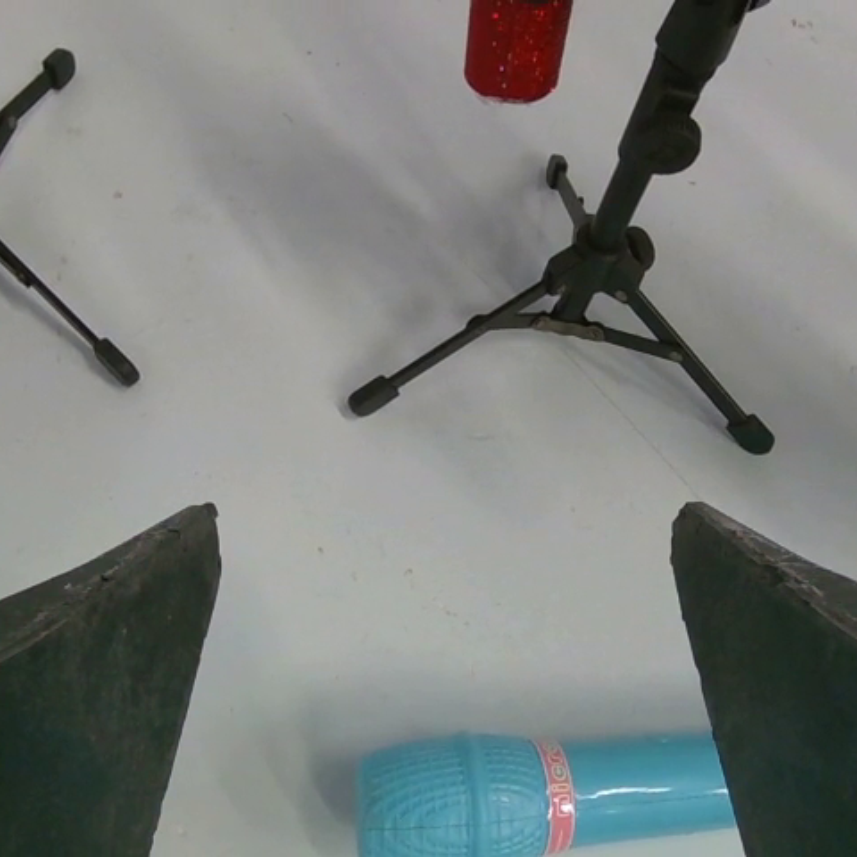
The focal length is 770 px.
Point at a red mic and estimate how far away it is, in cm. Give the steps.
Location: (524, 61)
Endpoints: (469, 44), (563, 53)
Apparent span = √((563 - 469)² + (53 - 44)²) = 94 px
Actual span ≈ 3.7 cm
Distance from the camera = focal length · actual span / apparent span = 770 · 3.7 / 94 = 30.3 cm
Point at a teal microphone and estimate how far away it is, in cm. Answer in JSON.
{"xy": [466, 795], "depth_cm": 24.6}
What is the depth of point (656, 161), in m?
0.262
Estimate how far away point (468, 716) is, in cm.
29.9
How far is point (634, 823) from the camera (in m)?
0.263
